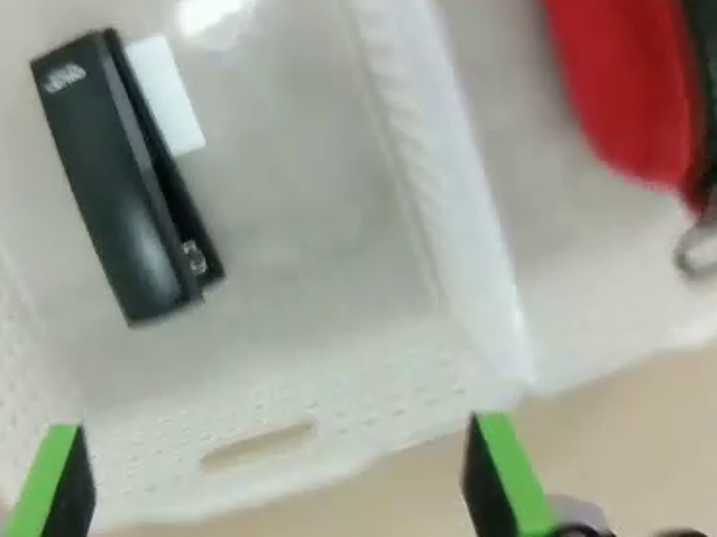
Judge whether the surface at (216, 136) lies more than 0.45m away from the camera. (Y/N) N
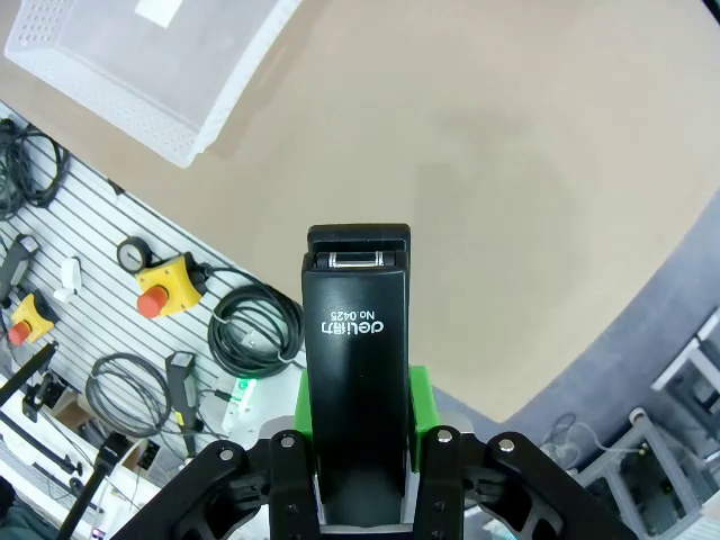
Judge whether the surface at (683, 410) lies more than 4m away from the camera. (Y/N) N
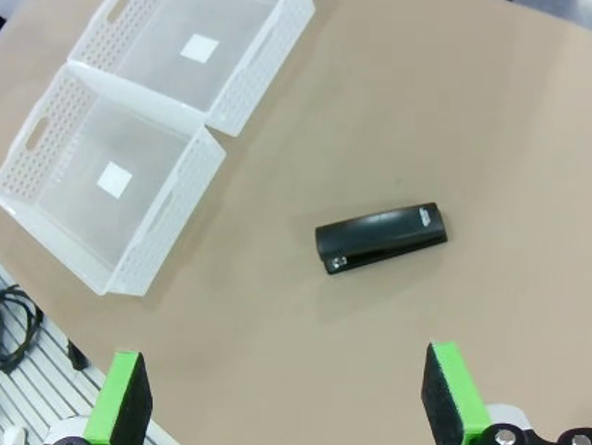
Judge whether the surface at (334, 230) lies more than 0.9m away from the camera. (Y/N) N
